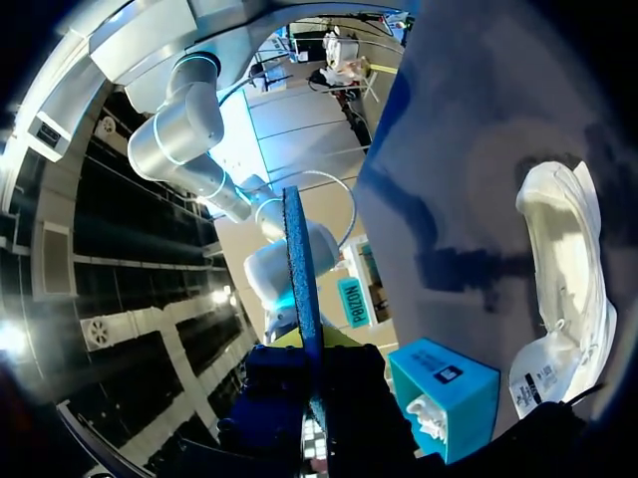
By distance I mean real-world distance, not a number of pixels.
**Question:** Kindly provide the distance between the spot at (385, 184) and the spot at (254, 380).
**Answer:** About 24.8 in

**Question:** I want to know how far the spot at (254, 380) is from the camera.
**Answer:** About 2.7 in

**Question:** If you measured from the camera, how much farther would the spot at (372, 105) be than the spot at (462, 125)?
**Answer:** About 59.7 in

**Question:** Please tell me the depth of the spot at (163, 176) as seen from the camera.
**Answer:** About 12.5 in

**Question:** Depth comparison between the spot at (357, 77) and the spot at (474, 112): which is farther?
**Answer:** The spot at (357, 77)

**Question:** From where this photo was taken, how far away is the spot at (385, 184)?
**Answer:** About 23.8 in

